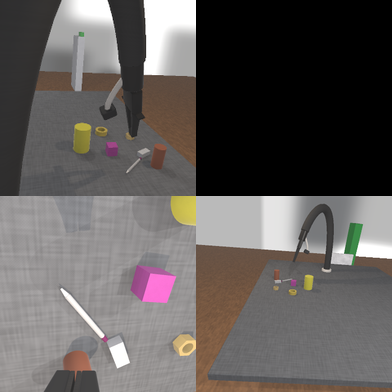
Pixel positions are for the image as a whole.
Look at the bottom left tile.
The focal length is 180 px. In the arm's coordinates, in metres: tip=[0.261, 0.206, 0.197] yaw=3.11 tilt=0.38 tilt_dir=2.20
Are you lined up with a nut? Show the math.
Nut: pixel (182, 342)
Going straight down, the gripper lands at: (61, 289)
Gap right in the picture: about 0.189 m
Gap up in the picture: about -0.106 m
Picture right, in the arm's axes = (cos(yaw), sin(yaw)) = (cos(3.11), sin(3.11)) = (-1.000, 0.032)
Picture up, in the arm's axes = (-sin(yaw), cos(yaw)) = (-0.032, -1.000)
Move = gap right * picture right + gap up * picture up = 0.189 * (-1.000, 0.032) + (-0.106) * (-0.032, -1.000) = (-0.186, 0.112) m
Target = tip + move = (0.261, 0.206) + (-0.186, 0.112) = (0.075, 0.318) m
Distance to move = sqrt((-0.186)^2 + 0.112^2) = 0.217 m
Lined up (within 0.02 m)? 0.217 >= 0.02, so no
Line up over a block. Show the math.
Block: pixel (152, 284)
Going straight down, the gripper lands at: (61, 289)
Gap right in the picture: about 0.103 m
Gap up in the picture: about 0.011 m
Picture right, in the arm's axes = (cos(yaw), sin(yaw)) = (cos(3.11), sin(3.11)) = (-1.000, 0.032)
Picture up, in the arm's axes = (-sin(yaw), cos(yaw)) = (-0.032, -1.000)
Move = gap right * picture right + gap up * picture up = 0.103 * (-1.000, 0.032) + 0.011 * (-0.032, -1.000) = (-0.103, -0.008) m
Target = tip + move = (0.261, 0.206) + (-0.103, -0.008) = (0.158, 0.198) m
Distance to move = sqrt((-0.103)^2 + (-0.008)^2) = 0.103 m
Lined up to begin with (within 0.02 m)? 0.103 >= 0.02, so no
